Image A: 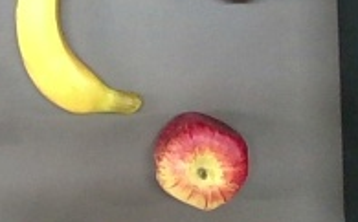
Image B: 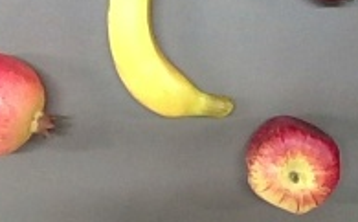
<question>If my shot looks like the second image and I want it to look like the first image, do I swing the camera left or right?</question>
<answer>Right</answer>
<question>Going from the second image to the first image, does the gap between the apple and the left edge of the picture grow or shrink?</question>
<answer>Shrink</answer>
